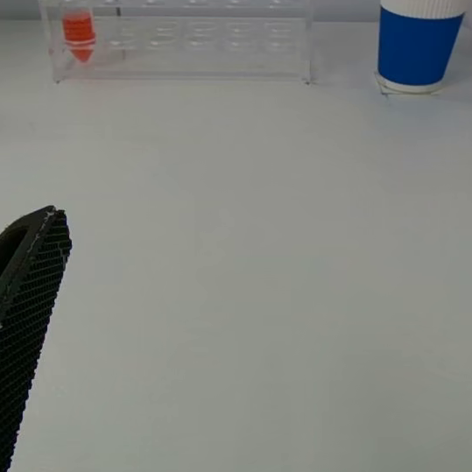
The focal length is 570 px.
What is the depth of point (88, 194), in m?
0.381
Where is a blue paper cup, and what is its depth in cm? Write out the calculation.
Pixel: (423, 10)
Edges: (379, 26), (458, 30)
Span in pixels = √((458 - 379)² + (30 - 26)²) = 79 px
Physical span ≈ 6.4 cm
Distance = focal length · physical span / span in pixels = 570 · 6.4 / 79 = 46.2 cm
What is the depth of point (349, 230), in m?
0.353
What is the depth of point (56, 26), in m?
0.519
